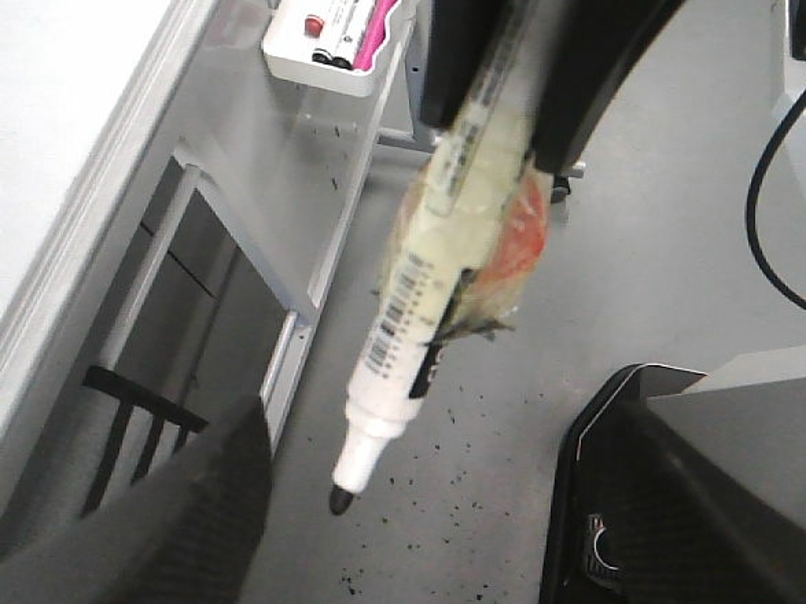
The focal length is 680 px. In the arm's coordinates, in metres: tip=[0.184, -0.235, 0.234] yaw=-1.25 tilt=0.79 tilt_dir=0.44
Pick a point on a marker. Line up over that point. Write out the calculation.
Marker: pixel (419, 316)
Spot straight below the gripper: (490, 551)
Gap right in the image ~ -0.004 m
Gap up in the image ~ 0.022 m
Image right, in the arm's axes = (cos(yaw), sin(yaw)) = (cos(-1.25), sin(-1.25)) = (0.315, -0.949)
Image up, in the arm's axes = (-sin(yaw), cos(yaw)) = (0.949, 0.315)
Move = gap right * image right + gap up * image up = -0.004 * (0.315, -0.949) + 0.022 * (0.949, 0.315) = (0.020, 0.011) m
New position = tip + move = (0.184, -0.235) + (0.020, 0.011) = (0.204, -0.224) m
Length of the move = sqrt(0.020**2 + 0.011**2) = 0.023 m
Lined up before moving (within 0.02 m)? 0.023 >= 0.02, so no
